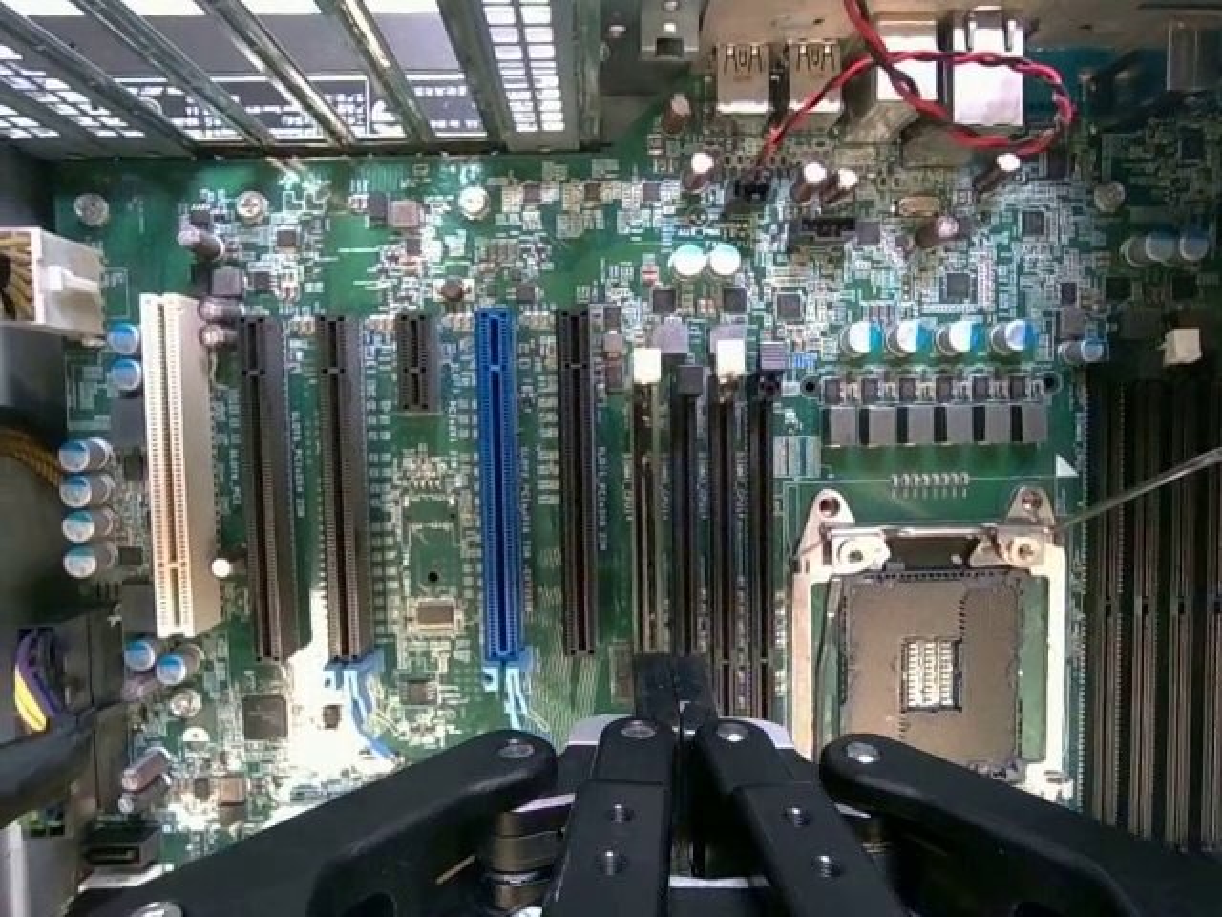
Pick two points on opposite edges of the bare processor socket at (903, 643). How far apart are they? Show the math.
Actual size: about 7.7 cm
Edge pixels: (793, 646), (1066, 641)
Apparent size = sqrt((1066 - 793)^2 + (646 - 641)^2) = 273 px
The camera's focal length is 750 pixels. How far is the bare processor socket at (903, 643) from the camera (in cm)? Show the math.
Depth = focal length * actual size / apparent size = 750 * 7.7 / 273 = 21.2 cm
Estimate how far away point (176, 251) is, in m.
0.198
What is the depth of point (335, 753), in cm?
20.6
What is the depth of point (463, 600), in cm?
20.5
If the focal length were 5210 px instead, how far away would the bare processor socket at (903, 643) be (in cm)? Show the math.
Depth = focal length * actual size / apparent size = 5210 * 7.7 / 273 = 146.9 cm
